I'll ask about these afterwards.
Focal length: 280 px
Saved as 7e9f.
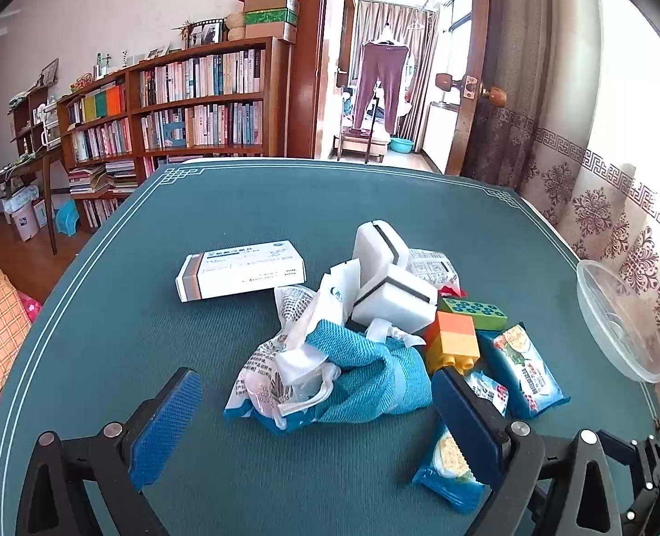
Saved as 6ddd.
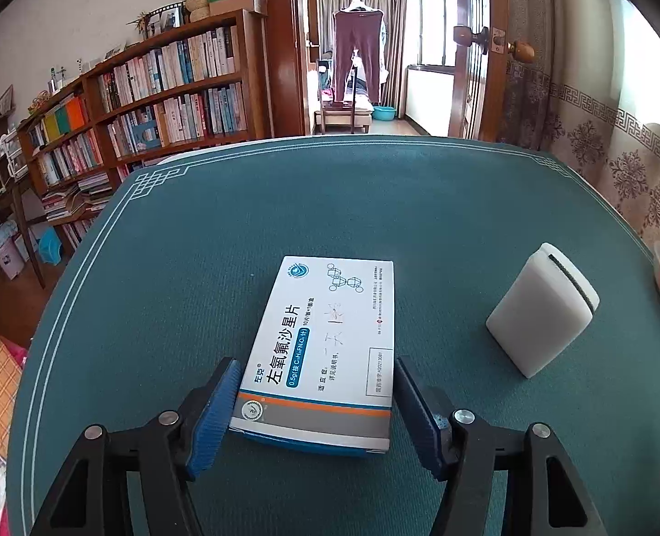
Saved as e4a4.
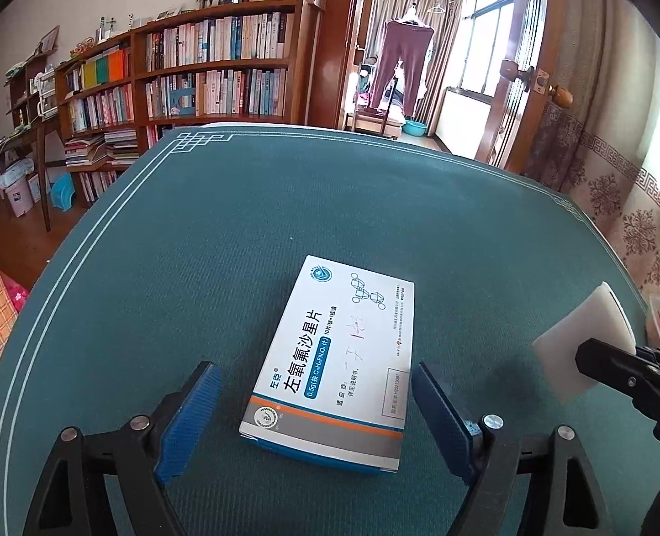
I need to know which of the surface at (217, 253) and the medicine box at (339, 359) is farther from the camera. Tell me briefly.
The surface at (217, 253) is deeper.
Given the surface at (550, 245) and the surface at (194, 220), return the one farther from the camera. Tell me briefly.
Probably the surface at (550, 245).
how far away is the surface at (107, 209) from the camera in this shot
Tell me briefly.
The depth is 20.1 centimeters.
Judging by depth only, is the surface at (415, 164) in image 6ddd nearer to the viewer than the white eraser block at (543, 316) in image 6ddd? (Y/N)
N
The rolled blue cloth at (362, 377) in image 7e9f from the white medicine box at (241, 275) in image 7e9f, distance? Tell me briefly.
It comes to 12.9 centimeters.
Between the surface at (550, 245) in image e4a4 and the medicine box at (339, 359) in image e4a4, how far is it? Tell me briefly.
Straight line: 31.3 centimeters.
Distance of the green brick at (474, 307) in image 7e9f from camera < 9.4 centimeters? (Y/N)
N
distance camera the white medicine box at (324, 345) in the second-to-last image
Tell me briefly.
About 11.8 centimeters.
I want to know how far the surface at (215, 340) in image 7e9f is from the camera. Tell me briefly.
Around 20.1 centimeters.
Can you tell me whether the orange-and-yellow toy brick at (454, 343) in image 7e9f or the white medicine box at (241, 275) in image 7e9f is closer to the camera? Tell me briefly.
The orange-and-yellow toy brick sits closer.
